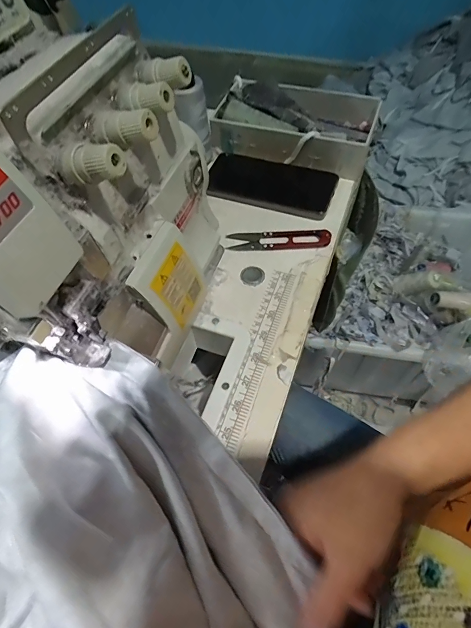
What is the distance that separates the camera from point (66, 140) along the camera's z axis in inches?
8.33

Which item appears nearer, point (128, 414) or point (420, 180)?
point (128, 414)

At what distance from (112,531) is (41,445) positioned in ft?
0.20

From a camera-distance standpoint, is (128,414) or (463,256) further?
(463,256)

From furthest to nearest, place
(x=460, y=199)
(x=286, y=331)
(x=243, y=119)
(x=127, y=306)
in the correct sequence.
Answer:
(x=460, y=199)
(x=243, y=119)
(x=286, y=331)
(x=127, y=306)

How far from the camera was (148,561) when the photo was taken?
0.20m

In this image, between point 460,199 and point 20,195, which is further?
point 460,199

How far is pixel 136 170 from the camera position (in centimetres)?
27.0

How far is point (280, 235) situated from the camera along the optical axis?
43.4 cm

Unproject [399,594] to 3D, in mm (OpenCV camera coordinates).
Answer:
(108, 186, 244)

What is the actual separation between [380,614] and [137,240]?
32.2cm

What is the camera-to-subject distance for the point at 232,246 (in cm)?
43.0

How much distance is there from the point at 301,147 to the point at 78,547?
46.5cm

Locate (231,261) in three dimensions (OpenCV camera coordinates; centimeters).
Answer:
(-0.4, -6.0, 41.8)

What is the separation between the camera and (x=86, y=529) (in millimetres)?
187

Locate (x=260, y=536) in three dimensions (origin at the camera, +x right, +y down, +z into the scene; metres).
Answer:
(0.017, 0.145, 0.240)

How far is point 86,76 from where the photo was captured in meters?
0.22

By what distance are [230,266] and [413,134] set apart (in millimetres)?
1710

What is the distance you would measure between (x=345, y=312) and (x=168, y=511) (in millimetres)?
715

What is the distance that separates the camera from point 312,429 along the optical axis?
1.797 ft

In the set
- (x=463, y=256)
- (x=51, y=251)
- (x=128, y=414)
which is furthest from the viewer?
(x=463, y=256)

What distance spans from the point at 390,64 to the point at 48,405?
2510 mm

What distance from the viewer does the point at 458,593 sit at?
0.21 m
